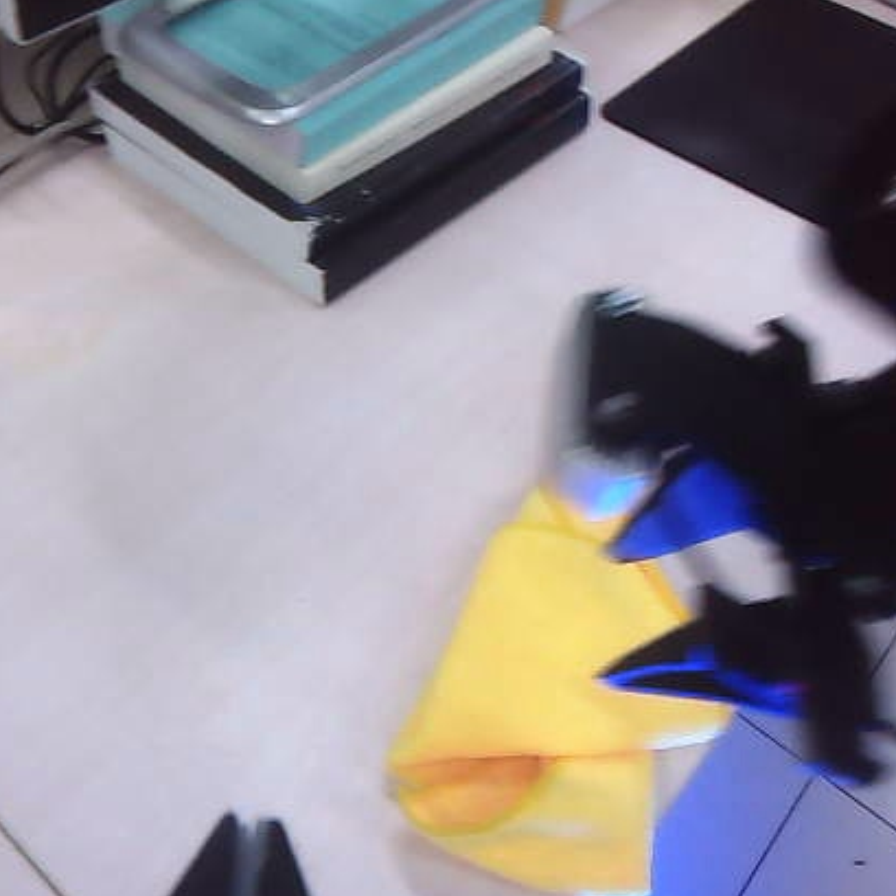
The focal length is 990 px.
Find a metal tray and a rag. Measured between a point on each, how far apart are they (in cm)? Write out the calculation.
Metal tray: at (351, 20), depth ~ 64.8 cm
Rag: at (548, 721), depth ~ 42.1 cm
Difference in the image plane ~ 39.9 cm
Depth difference = 64.8 - 42.1 = 22.7 cm
Straight-line distance = sqrt(difference in the image plane**2 + depth difference**2) = sqrt(39.9**2 + 22.7**2) = 45.9 cm
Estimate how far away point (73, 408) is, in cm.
55.5
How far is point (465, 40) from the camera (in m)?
0.660
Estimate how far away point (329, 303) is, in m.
0.623
